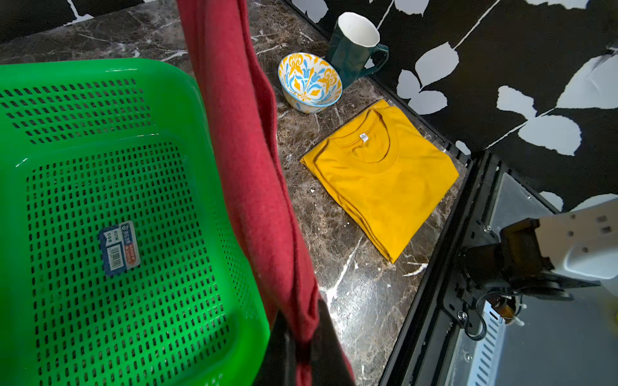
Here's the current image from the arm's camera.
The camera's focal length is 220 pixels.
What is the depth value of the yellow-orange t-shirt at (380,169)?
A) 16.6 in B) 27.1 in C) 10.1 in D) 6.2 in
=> A
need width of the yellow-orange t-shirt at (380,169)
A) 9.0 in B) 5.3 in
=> A
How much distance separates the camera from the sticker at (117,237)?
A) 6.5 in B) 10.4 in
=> B
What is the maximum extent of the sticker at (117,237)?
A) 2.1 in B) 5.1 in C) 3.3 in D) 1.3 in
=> A
